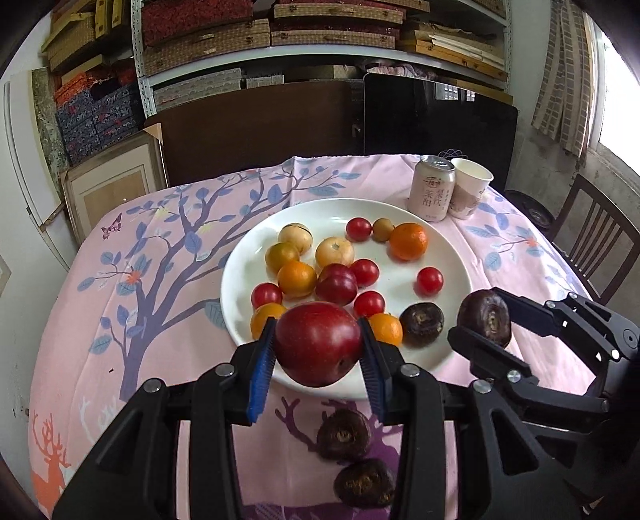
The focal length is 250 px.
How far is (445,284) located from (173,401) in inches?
10.17

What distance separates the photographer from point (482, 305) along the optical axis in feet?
0.379

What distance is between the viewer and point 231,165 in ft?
3.103

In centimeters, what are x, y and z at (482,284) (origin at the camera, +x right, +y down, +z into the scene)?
(20.6, 2.5, 25.5)

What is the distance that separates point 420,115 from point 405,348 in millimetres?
1029

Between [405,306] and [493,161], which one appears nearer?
[405,306]

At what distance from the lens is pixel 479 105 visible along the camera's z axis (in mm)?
819

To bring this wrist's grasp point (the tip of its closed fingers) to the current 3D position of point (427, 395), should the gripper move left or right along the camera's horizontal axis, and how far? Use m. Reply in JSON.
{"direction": "right", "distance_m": 0.034}

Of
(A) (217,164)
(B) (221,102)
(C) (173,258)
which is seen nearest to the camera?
(C) (173,258)

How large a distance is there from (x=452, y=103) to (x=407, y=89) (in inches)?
9.90

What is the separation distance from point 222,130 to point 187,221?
2.311 ft

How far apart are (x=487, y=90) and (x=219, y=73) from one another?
1.301 metres

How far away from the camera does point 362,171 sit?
44.9cm

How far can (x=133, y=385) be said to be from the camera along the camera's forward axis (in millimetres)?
175

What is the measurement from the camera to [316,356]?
89 millimetres

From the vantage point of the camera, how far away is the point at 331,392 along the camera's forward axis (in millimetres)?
154

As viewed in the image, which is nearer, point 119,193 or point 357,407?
point 357,407

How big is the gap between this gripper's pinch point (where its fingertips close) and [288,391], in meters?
0.092

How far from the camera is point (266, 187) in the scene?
0.402 m

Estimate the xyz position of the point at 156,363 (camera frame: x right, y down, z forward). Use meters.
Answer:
(-0.163, 0.101, 0.196)

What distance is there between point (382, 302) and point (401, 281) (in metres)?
0.060

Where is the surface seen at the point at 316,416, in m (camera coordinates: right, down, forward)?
(0.000, 0.122, 0.169)

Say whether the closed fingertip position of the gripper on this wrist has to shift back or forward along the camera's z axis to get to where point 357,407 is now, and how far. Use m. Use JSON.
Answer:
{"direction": "forward", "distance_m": 0.043}

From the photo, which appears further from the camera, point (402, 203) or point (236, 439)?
point (402, 203)

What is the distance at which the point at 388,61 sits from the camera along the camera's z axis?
81.9 centimetres

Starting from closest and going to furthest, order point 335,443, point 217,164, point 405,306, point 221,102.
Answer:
point 335,443, point 405,306, point 221,102, point 217,164

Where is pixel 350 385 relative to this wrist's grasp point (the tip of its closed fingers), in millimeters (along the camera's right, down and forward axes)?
(26, 57, 39)
